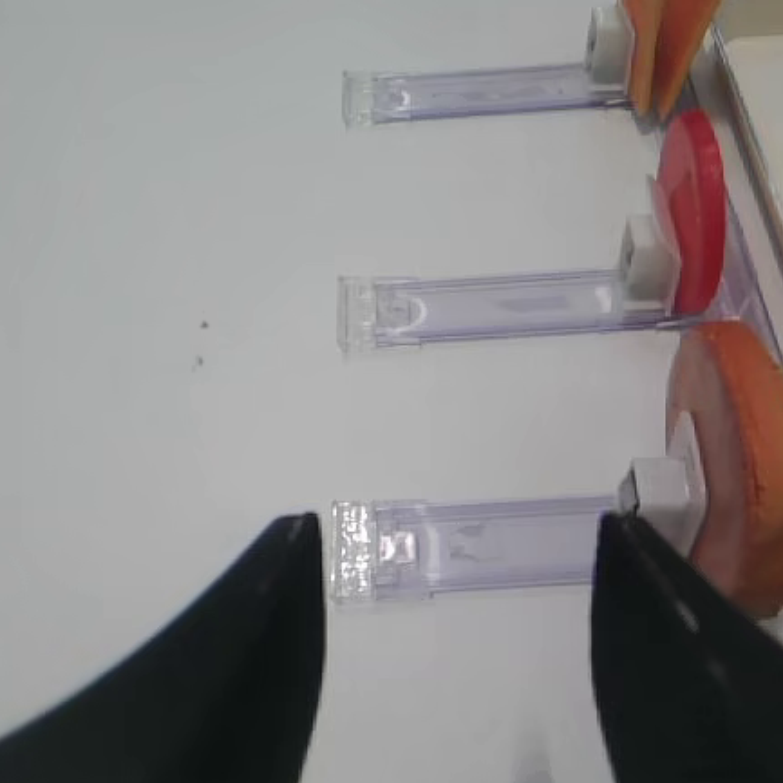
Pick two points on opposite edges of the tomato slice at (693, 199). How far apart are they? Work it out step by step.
Physical span ≈ 7.7 cm
Opposite edges: (682, 114), (707, 306)
Span in pixels = √((707 − 682)² + (306 − 114)²) = 194 px
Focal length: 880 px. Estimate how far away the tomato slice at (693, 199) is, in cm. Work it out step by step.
Depth = focal length × physical span / span in pixels = 880 × 7.7 / 194 = 34.9 cm
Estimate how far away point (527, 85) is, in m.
0.488
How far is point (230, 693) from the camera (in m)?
0.076
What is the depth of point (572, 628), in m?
0.313
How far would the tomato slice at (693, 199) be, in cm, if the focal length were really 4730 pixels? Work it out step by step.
Depth = focal length × physical span / span in pixels = 4730 × 7.7 / 194 = 187.7 cm
